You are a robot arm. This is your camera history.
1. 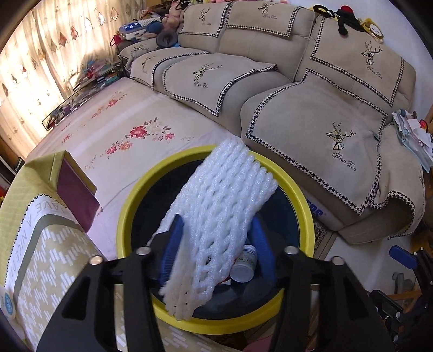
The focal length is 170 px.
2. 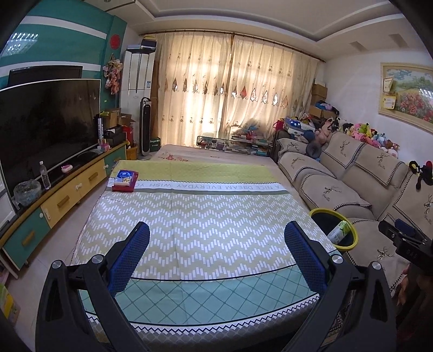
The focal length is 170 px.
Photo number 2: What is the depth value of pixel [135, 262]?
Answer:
8.1 cm
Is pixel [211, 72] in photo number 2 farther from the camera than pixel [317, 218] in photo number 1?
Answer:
yes
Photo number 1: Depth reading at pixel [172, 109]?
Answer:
107.2 cm
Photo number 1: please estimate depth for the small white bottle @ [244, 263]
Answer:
26.4 cm
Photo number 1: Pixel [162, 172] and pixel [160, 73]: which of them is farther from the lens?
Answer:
pixel [160, 73]
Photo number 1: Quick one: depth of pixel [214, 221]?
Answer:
11.7 cm
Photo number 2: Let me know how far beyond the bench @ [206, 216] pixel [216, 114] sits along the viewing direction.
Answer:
245.1 cm
